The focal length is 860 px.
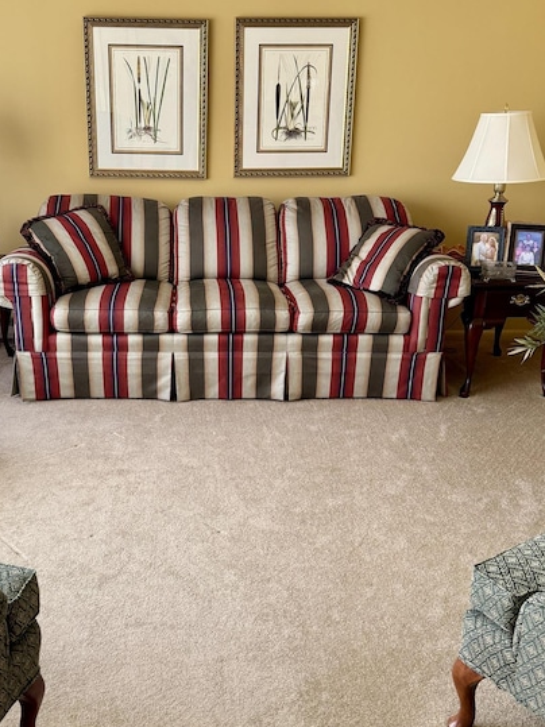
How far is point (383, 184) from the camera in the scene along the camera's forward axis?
4.86 meters

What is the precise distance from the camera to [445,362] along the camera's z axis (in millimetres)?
4769

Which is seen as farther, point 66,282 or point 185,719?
point 66,282

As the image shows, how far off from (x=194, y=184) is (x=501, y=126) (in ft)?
5.29

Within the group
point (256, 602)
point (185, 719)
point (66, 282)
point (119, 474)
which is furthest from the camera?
point (66, 282)

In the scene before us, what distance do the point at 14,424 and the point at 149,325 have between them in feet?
2.49

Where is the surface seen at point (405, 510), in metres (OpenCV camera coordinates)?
(0.48, 0.54, 3.19)

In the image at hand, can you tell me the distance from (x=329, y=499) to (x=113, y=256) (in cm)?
176

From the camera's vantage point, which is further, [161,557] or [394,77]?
[394,77]

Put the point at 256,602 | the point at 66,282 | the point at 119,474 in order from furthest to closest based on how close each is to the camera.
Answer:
the point at 66,282, the point at 119,474, the point at 256,602

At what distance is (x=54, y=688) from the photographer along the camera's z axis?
87.4 inches

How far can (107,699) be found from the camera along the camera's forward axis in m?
2.19

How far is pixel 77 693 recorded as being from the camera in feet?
7.23

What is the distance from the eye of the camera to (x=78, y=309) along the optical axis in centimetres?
392

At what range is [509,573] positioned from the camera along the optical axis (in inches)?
77.8

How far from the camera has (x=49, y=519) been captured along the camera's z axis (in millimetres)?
2997

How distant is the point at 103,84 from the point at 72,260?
3.51ft

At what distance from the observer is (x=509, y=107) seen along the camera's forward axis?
4.83m

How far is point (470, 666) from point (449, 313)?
2845 millimetres

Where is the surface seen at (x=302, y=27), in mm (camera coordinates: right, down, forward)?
(154, -1748, 4521)

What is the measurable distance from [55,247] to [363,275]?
1.49m

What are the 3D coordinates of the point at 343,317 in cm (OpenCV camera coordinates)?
(33, -21, 403)

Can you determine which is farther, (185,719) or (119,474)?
(119,474)
